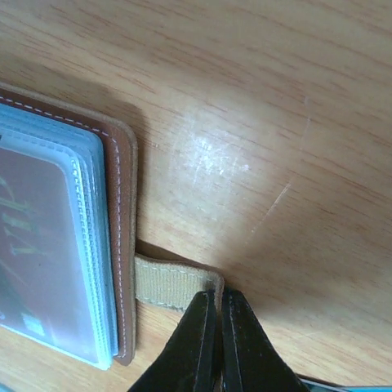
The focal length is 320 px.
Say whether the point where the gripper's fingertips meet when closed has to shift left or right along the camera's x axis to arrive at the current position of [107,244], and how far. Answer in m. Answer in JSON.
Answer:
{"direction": "left", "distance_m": 0.031}

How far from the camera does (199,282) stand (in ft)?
0.305

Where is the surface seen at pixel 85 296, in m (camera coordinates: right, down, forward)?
(-0.033, 0.030, 0.097)

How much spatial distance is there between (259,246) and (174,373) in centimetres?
3.7

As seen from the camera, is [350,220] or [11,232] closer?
[350,220]

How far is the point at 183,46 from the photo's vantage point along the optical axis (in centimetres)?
6.2

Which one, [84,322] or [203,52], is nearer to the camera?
[203,52]

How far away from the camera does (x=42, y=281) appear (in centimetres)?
10.1

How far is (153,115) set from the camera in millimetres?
72

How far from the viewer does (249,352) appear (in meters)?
0.059

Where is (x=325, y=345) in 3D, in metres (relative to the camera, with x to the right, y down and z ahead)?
(0.037, 0.043, 0.090)

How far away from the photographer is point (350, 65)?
0.052 meters

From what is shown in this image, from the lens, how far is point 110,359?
0.392 feet

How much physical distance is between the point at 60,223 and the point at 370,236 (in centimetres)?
7.3

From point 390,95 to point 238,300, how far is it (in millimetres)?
59

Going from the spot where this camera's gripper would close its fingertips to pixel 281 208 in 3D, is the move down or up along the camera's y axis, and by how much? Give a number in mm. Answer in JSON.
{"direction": "up", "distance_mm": 30}

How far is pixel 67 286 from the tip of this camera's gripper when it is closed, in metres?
0.045

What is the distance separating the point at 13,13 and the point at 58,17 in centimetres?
1.2

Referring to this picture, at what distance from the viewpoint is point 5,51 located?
7.9 cm

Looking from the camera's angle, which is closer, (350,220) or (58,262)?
(350,220)

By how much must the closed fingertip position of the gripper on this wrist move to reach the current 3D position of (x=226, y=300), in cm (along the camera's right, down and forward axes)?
(0.1, -0.5, -1.0)

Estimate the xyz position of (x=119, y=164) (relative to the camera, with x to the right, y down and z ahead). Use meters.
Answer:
(-0.018, -0.007, 0.076)

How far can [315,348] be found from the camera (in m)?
0.092

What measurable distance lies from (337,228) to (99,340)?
3.36 inches
